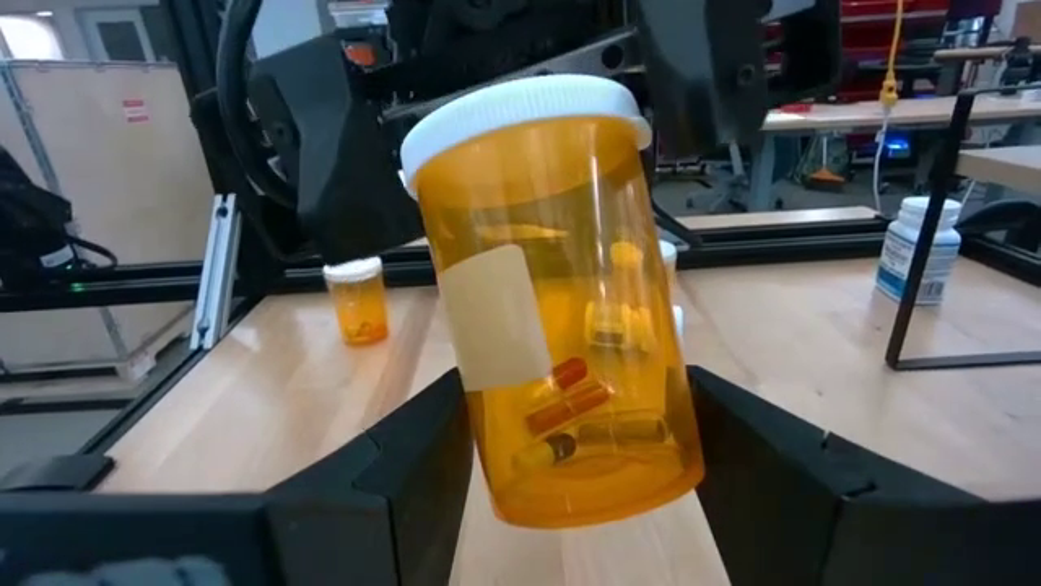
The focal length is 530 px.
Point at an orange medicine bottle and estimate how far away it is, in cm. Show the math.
Position in the image: (526, 181)
Edges: (507, 81), (624, 517)
Span in pixels = sqrt((624 - 507)^2 + (517 - 81)^2) = 451 px
True span: about 6.9 cm
Depth = focal length * true span / span in pixels = 530 * 6.9 / 451 = 8.1 cm
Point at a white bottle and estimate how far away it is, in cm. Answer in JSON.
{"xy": [901, 235], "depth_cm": 44.0}
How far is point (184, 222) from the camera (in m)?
2.24
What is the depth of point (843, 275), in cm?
50.7
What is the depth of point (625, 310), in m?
0.08
